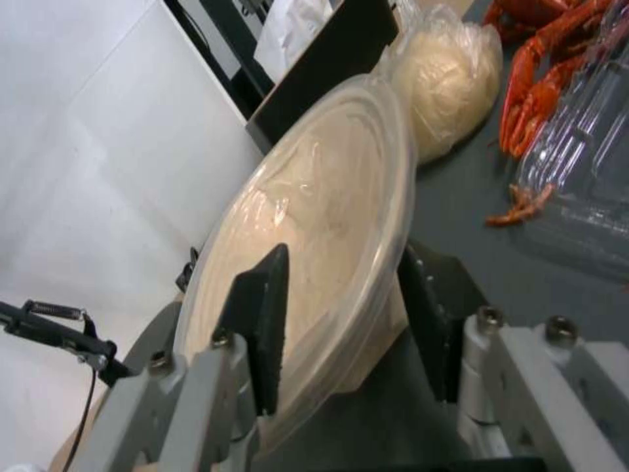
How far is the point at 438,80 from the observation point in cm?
19.3

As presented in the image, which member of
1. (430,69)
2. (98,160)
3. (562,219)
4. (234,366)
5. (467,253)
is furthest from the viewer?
(98,160)

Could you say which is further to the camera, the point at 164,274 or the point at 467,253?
the point at 164,274

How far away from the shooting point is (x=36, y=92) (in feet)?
1.29

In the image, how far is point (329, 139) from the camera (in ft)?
0.71

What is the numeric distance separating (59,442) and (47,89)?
0.38 m

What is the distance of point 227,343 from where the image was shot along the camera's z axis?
0.269 feet

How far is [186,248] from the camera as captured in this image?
0.47m

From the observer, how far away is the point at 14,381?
1.444 ft

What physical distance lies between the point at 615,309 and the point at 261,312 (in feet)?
0.39

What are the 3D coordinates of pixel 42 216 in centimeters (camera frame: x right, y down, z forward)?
(-36.4, -2.3, 42.0)

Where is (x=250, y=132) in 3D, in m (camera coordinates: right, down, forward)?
(-0.091, -0.114, 0.452)

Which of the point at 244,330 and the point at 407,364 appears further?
the point at 407,364

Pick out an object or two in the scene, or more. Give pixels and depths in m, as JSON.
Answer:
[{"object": "bowl", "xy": [315, 196], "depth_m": 0.216}]

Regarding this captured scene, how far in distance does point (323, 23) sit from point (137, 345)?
392 millimetres

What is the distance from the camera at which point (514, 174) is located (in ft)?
0.55

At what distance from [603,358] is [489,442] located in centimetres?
2.8

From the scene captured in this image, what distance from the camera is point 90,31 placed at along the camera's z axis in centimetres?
39.9
